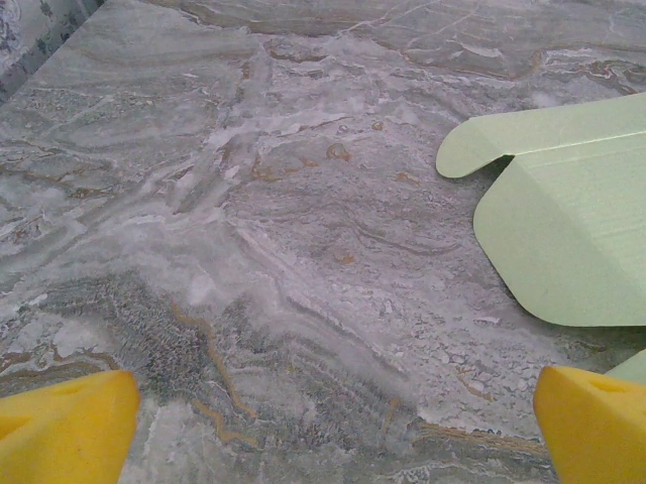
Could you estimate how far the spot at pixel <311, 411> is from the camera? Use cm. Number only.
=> 14.4
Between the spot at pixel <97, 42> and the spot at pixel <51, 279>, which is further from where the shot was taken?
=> spot at pixel <97, 42>
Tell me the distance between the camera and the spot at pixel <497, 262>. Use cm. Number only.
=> 18.0
